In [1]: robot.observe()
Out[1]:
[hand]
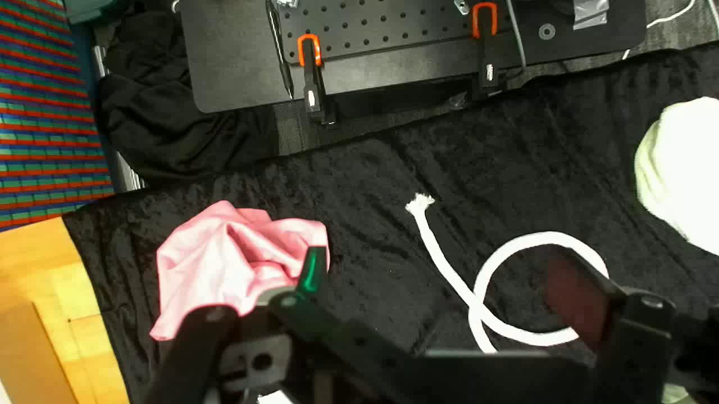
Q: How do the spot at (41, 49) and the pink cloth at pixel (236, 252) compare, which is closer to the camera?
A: pink cloth at pixel (236, 252)
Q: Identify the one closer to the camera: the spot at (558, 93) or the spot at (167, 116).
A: spot at (558, 93)
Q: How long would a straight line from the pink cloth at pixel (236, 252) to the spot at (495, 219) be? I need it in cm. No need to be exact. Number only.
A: 29
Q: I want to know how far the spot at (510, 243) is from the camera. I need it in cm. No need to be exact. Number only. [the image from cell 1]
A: 47
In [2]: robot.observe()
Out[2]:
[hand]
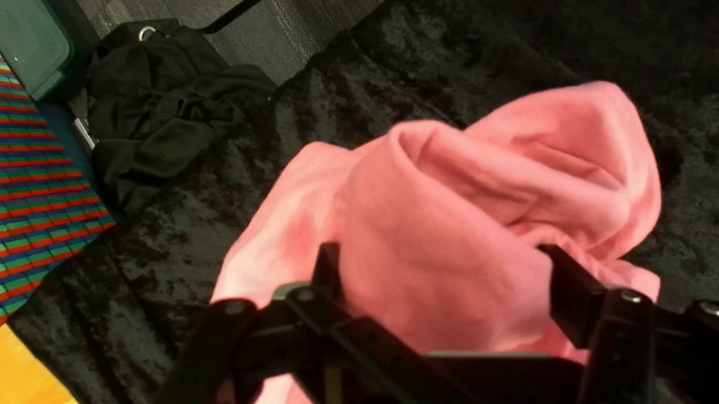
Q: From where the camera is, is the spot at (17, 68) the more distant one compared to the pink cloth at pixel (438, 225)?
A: Yes.
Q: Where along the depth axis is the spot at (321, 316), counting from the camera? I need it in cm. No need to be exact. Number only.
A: 11
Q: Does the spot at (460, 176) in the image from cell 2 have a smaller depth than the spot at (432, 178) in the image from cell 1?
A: Yes.
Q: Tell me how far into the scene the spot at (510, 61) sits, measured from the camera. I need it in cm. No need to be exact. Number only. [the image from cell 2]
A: 19
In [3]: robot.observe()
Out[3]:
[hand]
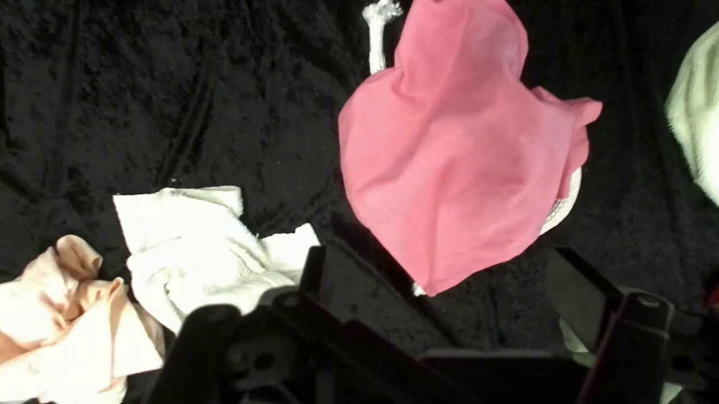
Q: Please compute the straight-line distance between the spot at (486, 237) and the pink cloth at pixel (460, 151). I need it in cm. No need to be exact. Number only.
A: 7
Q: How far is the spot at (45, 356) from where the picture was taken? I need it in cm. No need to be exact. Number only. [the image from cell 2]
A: 27
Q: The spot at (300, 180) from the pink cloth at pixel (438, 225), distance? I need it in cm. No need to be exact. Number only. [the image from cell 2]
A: 7
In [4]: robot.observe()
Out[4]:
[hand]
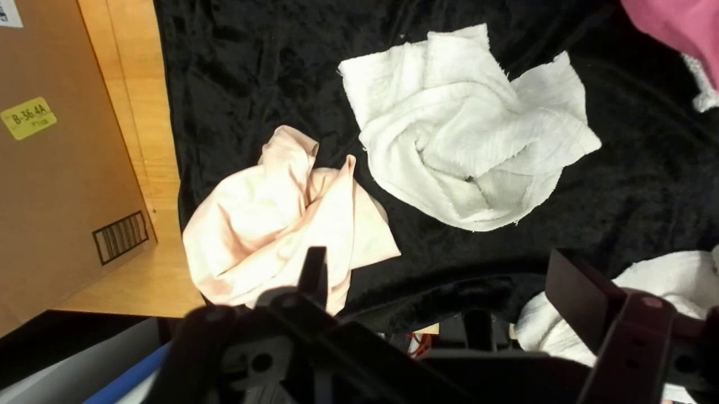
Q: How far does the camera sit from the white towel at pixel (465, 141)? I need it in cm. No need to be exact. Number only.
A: 35
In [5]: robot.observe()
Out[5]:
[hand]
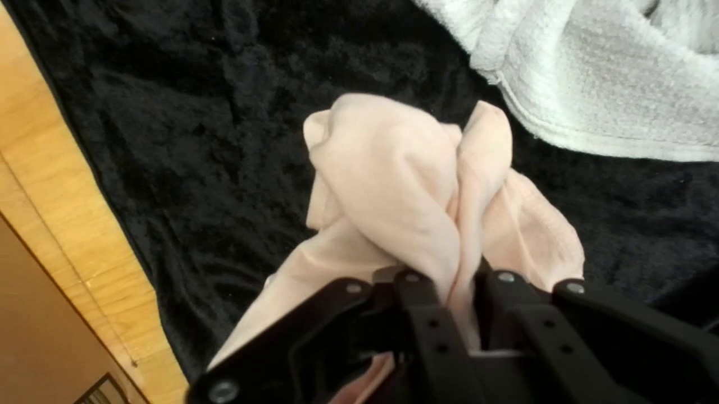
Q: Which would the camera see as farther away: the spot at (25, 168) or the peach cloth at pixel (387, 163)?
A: spot at (25, 168)
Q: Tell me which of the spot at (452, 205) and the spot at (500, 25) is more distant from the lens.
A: spot at (500, 25)
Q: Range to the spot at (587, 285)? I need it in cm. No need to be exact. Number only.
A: 12
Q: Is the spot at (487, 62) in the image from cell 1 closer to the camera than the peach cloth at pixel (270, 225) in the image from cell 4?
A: No.
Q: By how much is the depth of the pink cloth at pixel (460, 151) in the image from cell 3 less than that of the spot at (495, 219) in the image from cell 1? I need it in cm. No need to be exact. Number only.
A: 18
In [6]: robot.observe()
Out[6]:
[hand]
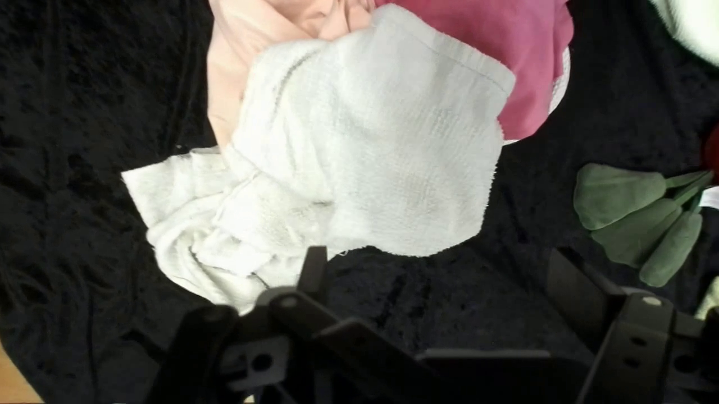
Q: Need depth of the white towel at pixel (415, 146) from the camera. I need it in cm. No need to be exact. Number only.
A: 31
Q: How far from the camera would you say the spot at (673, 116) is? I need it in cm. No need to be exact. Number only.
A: 38
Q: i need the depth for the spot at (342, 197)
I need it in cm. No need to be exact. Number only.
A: 33
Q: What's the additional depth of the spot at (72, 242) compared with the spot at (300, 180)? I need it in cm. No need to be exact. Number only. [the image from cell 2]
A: 81
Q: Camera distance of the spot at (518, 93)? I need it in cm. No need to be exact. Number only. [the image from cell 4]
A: 38
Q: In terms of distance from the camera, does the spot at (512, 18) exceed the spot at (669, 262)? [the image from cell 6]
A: No.
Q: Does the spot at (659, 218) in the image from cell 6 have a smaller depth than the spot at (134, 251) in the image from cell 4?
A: Yes.
